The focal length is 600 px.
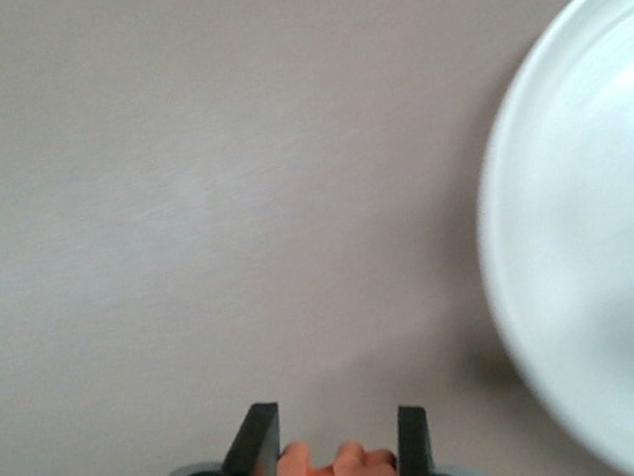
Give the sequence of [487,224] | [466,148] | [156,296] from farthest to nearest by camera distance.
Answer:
[156,296] > [466,148] > [487,224]

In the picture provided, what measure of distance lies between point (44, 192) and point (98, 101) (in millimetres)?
42

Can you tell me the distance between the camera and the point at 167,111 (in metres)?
0.24

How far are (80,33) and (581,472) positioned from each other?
0.26 meters

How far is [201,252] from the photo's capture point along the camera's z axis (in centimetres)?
23.9

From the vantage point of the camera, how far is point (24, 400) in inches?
10.08

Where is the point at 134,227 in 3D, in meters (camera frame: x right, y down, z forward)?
(-0.070, -0.004, 0.243)

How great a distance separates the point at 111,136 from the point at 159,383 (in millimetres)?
99

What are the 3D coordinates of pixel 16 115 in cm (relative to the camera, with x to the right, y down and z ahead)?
(-11.8, -4.8, 24.8)

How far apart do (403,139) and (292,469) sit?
121 millimetres

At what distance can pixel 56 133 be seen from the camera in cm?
24.6

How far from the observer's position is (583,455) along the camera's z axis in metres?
0.22

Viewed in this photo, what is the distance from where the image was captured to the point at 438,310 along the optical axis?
0.22 metres

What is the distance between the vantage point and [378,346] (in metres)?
0.23

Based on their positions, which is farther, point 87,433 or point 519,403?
point 87,433

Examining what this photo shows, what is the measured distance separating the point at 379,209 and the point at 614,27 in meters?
0.10

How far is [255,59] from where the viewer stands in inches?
9.03

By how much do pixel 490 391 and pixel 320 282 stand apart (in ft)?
0.25

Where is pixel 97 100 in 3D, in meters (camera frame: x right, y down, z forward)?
(-0.085, -0.054, 0.242)

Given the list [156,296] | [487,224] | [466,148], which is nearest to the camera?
[487,224]

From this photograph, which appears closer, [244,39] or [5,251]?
[244,39]

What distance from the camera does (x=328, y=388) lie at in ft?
0.77

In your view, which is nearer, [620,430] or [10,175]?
[620,430]
